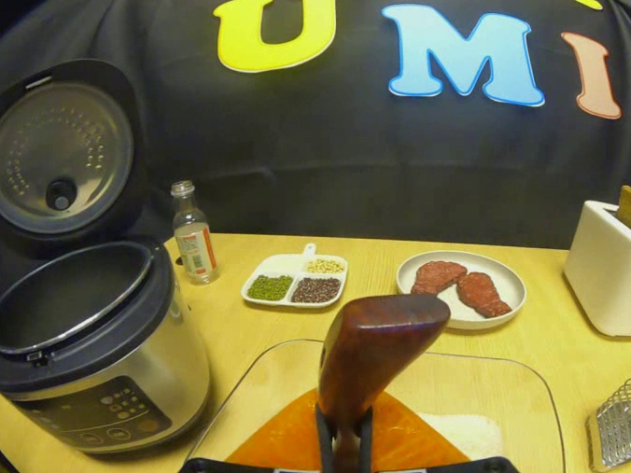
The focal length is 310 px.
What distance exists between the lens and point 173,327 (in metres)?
0.213

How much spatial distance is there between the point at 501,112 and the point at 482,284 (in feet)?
1.541

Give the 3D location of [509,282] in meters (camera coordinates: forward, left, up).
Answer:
(0.401, -0.306, -0.077)

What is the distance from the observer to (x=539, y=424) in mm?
175

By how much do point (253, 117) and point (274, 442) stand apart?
73.1 centimetres

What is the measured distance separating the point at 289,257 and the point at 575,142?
779mm

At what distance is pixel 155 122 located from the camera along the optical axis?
28.30 inches

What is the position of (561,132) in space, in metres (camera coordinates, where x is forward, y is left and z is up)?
(0.518, -0.593, 0.321)

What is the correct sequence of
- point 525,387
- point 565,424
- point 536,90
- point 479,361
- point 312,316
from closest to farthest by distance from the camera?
point 565,424 → point 525,387 → point 479,361 → point 312,316 → point 536,90

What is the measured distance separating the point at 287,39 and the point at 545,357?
2.812 feet

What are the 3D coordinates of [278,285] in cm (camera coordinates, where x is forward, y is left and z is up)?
(47.9, 6.0, -8.8)

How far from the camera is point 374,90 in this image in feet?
1.956

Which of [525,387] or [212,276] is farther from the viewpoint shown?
[212,276]

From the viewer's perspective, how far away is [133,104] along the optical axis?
242mm

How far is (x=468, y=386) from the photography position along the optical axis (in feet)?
0.824

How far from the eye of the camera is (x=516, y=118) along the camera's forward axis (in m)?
0.539

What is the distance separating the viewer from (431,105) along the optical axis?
57.9 cm

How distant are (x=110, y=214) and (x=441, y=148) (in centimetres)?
64.0

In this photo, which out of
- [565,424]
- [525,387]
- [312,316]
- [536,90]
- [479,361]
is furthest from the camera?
[536,90]

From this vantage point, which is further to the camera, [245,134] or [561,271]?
[245,134]

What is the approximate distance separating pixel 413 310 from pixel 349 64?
0.697 m

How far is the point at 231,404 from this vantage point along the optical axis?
25.9 cm
